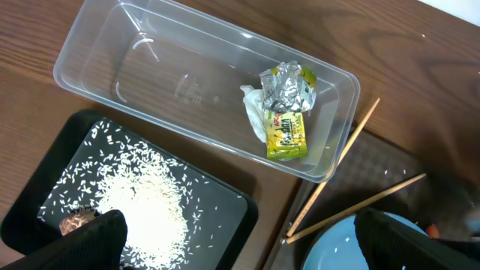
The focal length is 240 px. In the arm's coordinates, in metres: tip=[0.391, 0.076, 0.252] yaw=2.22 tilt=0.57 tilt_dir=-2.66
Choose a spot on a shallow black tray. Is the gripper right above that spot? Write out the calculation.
Shallow black tray: pixel (27, 233)
Spot straight below the gripper: (221, 178)
Offset right in the image ≈ -0.249 m
Offset up in the image ≈ -0.072 m
Image right, in the arm's axes = (cos(yaw), sin(yaw)) = (cos(2.22), sin(2.22)) = (-0.605, 0.797)
Image up, in the arm's axes = (-sin(yaw), cos(yaw)) = (-0.797, -0.605)
Move = offset right × image right + offset up × image up = -0.249 × (-0.605, 0.797) + (-0.072) × (-0.797, -0.605) = (0.208, -0.155) m
Goal = tip + move = (0.391, 0.076) + (0.208, -0.155) = (0.599, -0.079) m
Length of the move = √(0.208² + (-0.155)²) = 0.259 m
Lined up (within 0.02 m)? 0.259 ≥ 0.02, so no
